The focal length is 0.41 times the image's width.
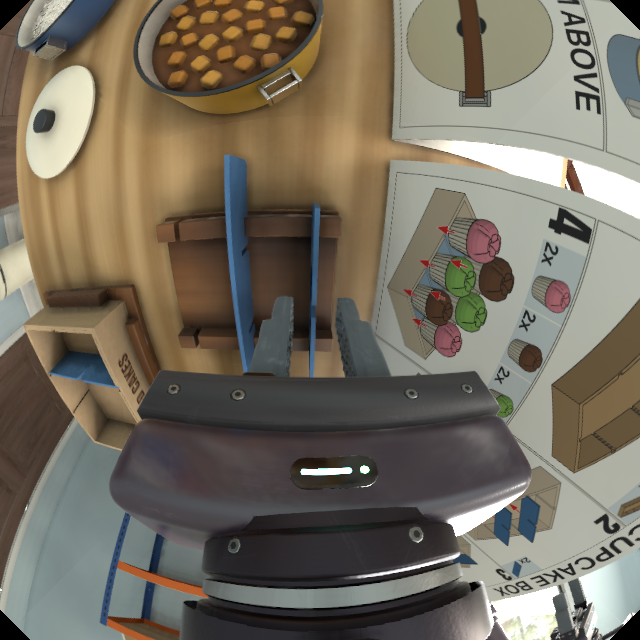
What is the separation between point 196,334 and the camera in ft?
0.70

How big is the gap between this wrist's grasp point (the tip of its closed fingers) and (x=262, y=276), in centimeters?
6.0

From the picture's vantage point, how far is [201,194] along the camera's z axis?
166 millimetres

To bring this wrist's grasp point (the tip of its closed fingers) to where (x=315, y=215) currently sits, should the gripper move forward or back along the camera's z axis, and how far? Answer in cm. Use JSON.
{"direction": "back", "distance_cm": 2.9}

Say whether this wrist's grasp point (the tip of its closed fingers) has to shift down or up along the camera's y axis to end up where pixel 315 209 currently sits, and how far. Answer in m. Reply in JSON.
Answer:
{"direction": "up", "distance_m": 0.054}

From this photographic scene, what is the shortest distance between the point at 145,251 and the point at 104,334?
80mm

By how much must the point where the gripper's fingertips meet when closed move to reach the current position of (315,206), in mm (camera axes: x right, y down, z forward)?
(1, -60, -23)

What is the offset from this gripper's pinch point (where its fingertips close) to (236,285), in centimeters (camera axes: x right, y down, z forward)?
(-4.8, -1.6, -0.9)

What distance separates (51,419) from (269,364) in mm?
2213

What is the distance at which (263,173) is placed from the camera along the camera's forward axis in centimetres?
16.3

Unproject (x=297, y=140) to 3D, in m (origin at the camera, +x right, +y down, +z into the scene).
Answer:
(-0.016, -0.126, 0.152)

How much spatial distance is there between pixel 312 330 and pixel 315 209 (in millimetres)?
78

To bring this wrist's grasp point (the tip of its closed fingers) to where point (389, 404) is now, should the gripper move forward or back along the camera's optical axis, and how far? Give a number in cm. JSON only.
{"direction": "back", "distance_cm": 9.5}

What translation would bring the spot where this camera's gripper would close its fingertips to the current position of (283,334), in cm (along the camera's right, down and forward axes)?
(-1.4, 1.2, -4.3)

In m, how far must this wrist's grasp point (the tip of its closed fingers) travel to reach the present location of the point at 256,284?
0.06

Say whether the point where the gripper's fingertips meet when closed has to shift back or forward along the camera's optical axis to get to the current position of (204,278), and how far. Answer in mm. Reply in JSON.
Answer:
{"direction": "forward", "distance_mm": 31}

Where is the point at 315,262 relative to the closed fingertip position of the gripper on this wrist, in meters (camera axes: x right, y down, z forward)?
(0.001, -0.028, -0.015)

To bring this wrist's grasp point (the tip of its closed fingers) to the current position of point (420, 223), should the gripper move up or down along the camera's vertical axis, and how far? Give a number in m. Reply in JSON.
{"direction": "up", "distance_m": 0.058}

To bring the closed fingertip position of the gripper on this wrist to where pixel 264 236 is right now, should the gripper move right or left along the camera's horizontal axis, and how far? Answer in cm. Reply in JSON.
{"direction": "left", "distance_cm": 3.4}

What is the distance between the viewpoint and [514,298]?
0.11 meters
